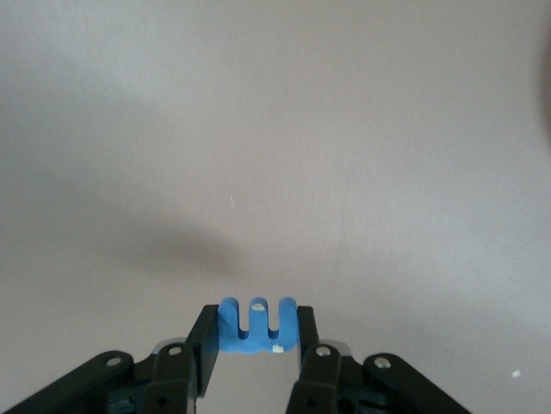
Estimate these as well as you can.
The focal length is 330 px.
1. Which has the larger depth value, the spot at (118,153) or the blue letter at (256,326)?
spot at (118,153)
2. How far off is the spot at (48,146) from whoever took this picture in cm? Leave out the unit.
20.9
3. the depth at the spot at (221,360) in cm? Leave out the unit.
23.9
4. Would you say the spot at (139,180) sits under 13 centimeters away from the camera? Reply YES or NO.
NO
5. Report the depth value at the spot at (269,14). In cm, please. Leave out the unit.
21.1
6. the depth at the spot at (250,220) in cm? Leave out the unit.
22.7
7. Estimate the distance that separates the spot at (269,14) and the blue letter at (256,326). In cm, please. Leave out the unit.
18.7
